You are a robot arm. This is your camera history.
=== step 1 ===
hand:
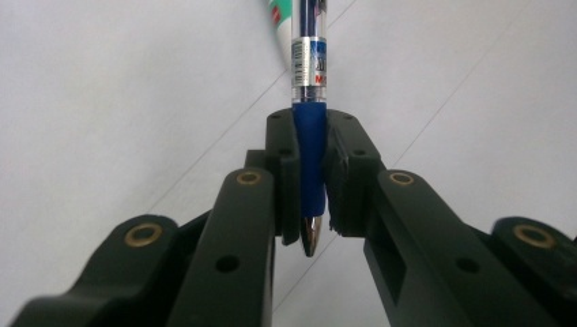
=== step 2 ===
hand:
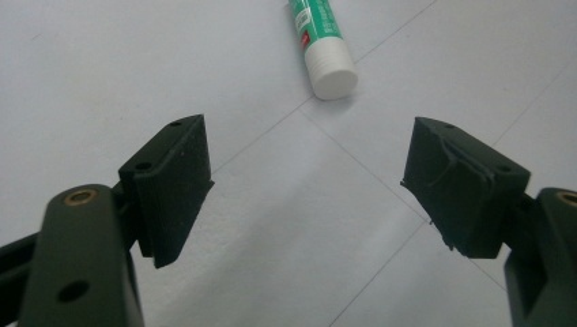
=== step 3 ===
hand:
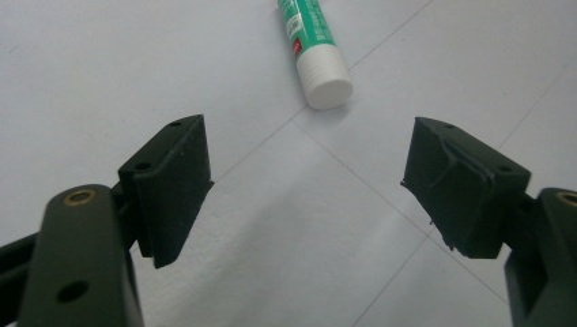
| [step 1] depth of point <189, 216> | 17.5 centimetres |
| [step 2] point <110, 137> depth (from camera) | 17.3 centimetres |
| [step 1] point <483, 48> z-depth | 19.9 centimetres |
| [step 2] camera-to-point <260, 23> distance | 20.9 centimetres |
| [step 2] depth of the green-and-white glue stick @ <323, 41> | 16.5 centimetres |
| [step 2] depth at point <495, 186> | 7.1 centimetres |
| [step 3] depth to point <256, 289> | 13.2 centimetres |
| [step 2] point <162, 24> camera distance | 21.3 centimetres |
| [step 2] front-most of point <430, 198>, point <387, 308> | point <430, 198> |
